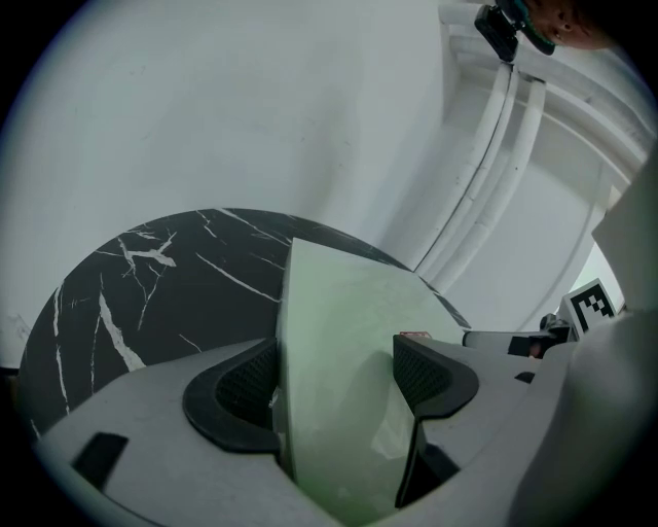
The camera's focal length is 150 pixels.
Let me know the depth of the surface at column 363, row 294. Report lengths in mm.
133 millimeters
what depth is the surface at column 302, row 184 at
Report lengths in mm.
436 millimeters
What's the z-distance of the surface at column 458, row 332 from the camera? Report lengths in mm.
139 millimeters
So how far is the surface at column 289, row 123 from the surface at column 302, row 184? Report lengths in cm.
17.5 centimeters
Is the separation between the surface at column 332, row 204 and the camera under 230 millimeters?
Nope
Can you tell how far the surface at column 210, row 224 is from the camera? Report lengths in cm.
25.0 centimeters
